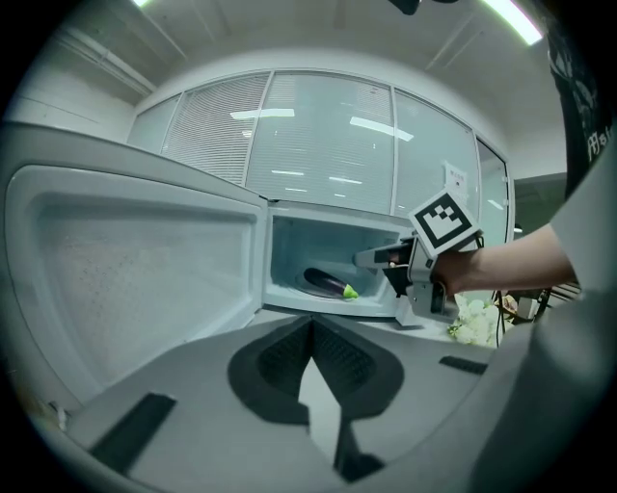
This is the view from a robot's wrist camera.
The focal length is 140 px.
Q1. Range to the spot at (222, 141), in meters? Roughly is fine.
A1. 0.90 meters

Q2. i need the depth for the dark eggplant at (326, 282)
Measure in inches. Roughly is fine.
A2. 14 inches

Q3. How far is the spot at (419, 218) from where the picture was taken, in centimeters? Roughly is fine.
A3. 15 centimeters

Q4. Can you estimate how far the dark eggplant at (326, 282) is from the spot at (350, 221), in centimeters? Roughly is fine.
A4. 16 centimeters

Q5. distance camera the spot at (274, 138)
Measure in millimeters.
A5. 901 millimeters

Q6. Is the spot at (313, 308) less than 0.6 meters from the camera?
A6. yep

